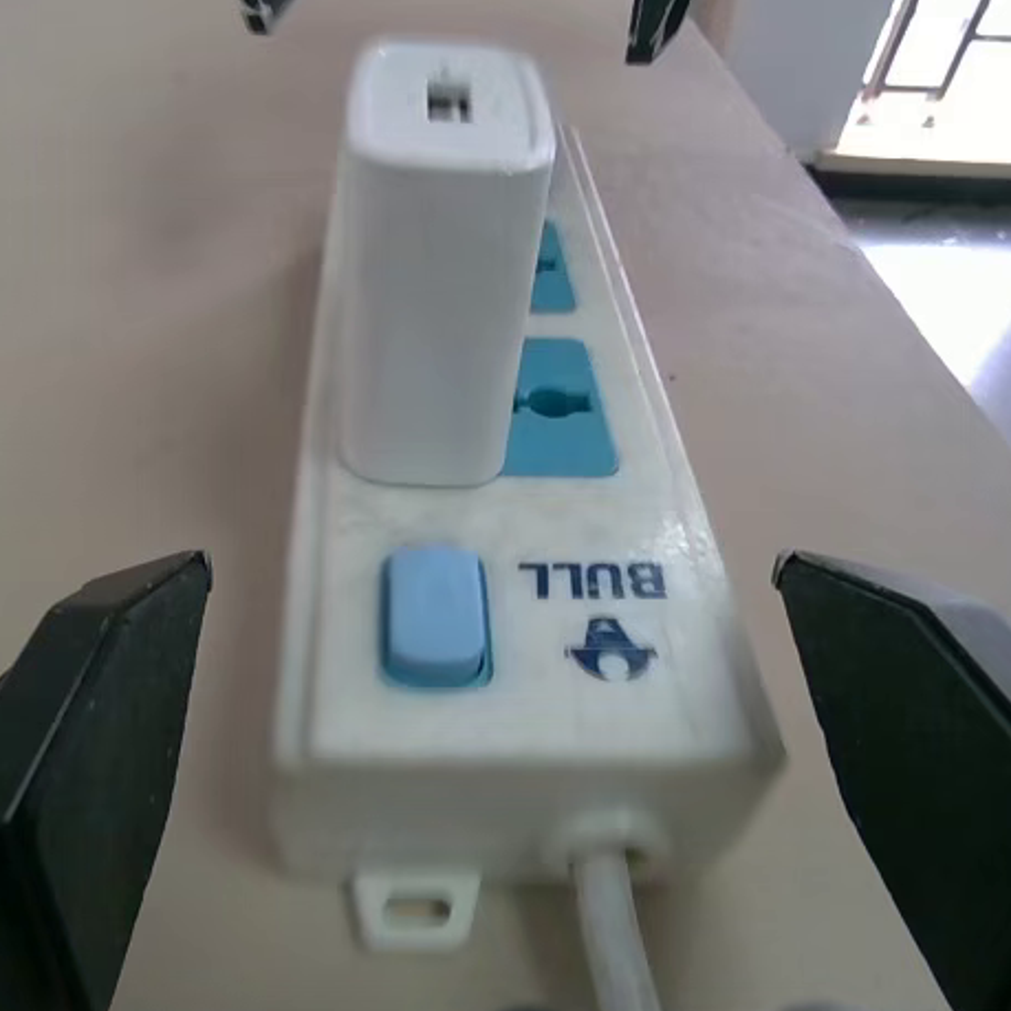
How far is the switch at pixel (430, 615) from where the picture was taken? around 10.3 cm
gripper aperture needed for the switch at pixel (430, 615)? around 1.2 cm
